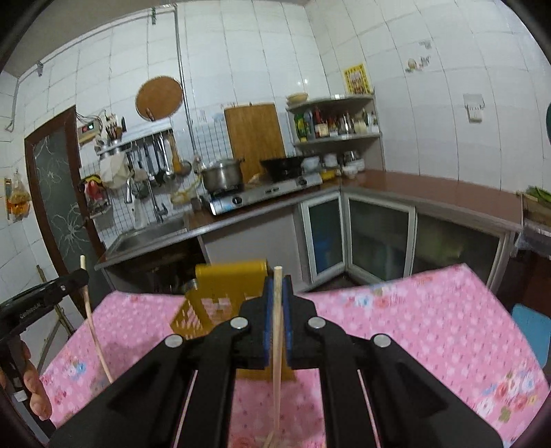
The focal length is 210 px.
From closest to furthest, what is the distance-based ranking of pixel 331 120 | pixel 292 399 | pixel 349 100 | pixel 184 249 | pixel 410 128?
pixel 292 399, pixel 184 249, pixel 410 128, pixel 349 100, pixel 331 120

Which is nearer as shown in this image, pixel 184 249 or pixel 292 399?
pixel 292 399

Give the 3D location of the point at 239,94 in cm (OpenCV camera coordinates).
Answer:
(-28.5, -103.3, 142.5)

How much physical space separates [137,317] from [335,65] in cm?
223.8

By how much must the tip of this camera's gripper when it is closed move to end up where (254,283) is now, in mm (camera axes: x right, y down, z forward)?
(-30, 41, 150)

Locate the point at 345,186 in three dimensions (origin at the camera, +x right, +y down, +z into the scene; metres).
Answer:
(0.433, -0.246, 1.253)

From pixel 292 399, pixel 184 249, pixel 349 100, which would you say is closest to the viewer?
pixel 292 399

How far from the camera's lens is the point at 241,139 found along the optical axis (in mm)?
1507

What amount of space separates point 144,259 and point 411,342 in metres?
1.171

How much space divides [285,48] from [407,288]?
2081 millimetres

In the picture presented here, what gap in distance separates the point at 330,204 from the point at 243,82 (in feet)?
3.891

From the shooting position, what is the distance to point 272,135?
1.605 meters

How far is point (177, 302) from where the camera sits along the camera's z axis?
0.467 meters

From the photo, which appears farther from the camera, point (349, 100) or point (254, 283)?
point (349, 100)

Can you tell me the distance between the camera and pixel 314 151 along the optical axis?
1.746 m

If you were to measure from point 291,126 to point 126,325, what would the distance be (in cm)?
176.7

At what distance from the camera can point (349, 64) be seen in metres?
1.374

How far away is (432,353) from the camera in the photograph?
0.712 ft

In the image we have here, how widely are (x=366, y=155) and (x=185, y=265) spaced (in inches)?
67.03

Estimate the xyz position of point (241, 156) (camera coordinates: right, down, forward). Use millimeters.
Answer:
(-260, -530, 1542)

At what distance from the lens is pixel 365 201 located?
113.8cm

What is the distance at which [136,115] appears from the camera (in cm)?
113.5

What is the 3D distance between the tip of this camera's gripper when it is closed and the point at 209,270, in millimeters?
182

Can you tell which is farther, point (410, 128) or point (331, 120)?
point (331, 120)

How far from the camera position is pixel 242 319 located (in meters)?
0.081

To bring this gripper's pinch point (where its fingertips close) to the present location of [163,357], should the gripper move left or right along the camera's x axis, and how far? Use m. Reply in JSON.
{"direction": "left", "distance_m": 0.040}

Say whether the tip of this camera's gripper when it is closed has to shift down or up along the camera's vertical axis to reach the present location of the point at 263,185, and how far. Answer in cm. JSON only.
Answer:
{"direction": "up", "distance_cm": 27.1}
